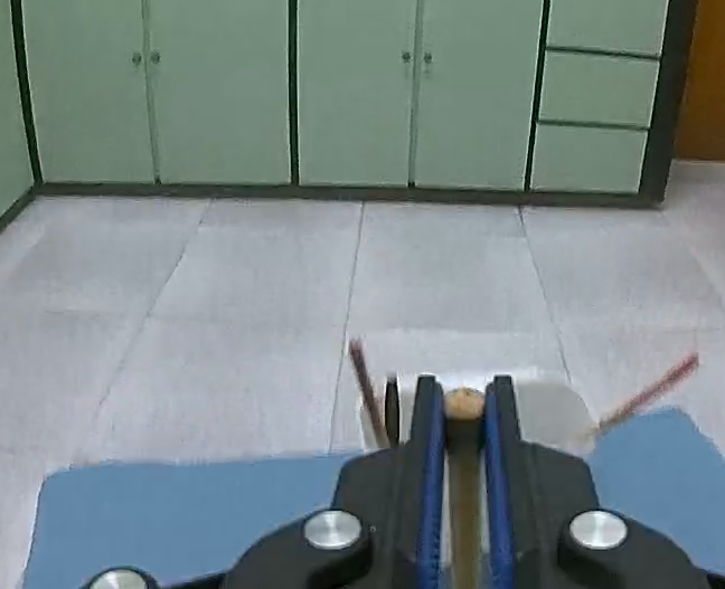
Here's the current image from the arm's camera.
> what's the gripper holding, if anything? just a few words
a light brown, stick-like object
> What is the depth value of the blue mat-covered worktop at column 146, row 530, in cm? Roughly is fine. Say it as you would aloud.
Fifty centimetres.
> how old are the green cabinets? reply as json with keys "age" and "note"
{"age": null, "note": "can't tell the age from a photo"}
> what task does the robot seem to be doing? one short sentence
it seems to be picking up or placing a stick-like object at a white container.
